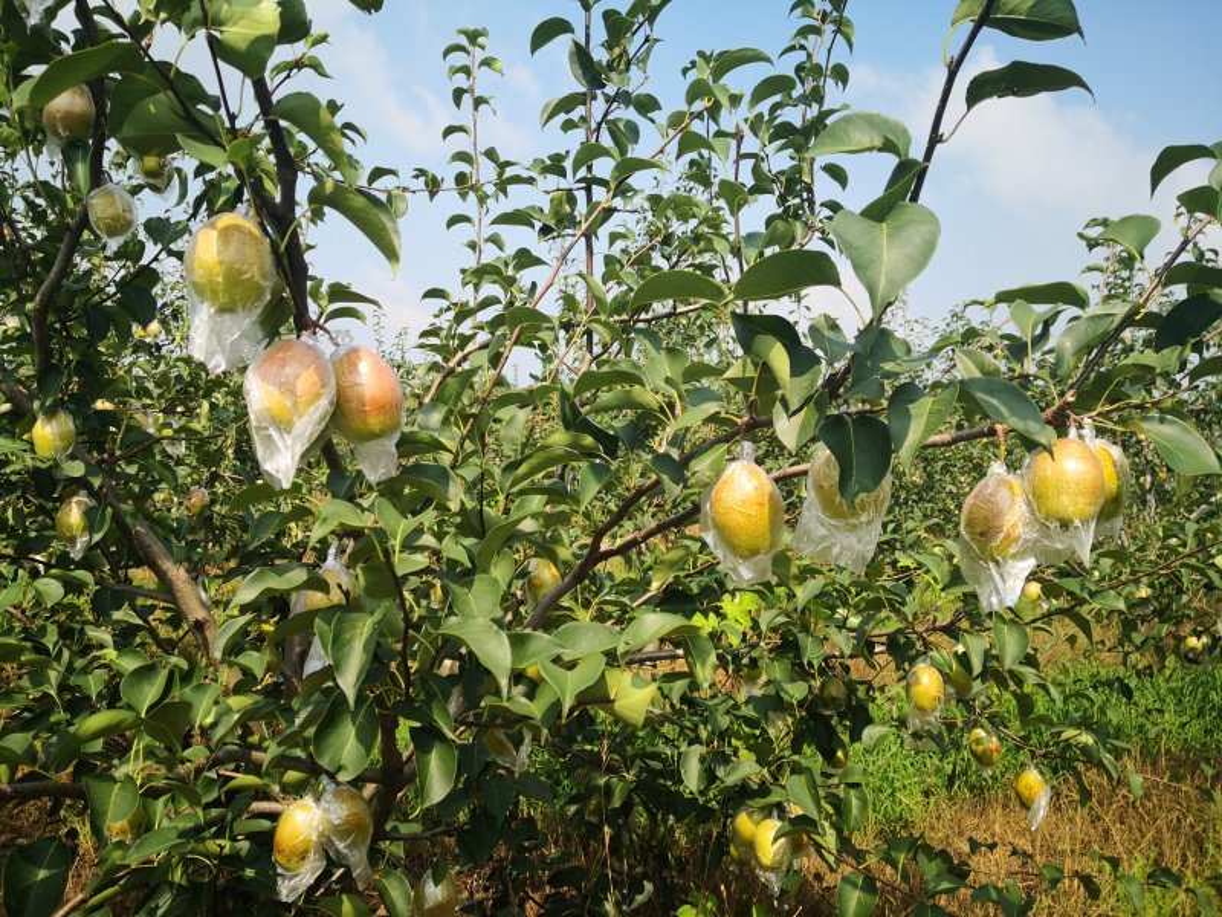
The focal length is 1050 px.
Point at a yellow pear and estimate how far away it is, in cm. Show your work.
Pixel: (747, 511)
Edges: (735, 462), (758, 555)
Apparent span = √((758 − 735)² + (555 − 462)²) = 96 px
Actual span ≈ 9.1 cm
Distance = focal length × actual span / apparent span = 1050 × 9.1 / 96 = 99.5 cm
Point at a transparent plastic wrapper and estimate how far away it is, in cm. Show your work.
Pixel: (226, 291)
Edges: (222, 372), (232, 213)
Apparent span = √((232 − 222)² + (372 − 213)²) = 159 px
Actual span ≈ 13.4 cm
Distance = focal length × actual span / apparent span = 1050 × 13.4 / 159 = 88.5 cm
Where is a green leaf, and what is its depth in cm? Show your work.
Pixel: (78, 72)
Edges: (12, 98), (138, 48)
Apparent span = √((138 − 12)² + (98 − 48)²) = 136 px
Actual span ≈ 9.8 cm
Distance = focal length × actual span / apparent span = 1050 × 9.8 / 136 = 75.7 cm
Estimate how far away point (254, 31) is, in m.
0.808
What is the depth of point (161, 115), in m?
0.816
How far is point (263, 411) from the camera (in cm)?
89.9
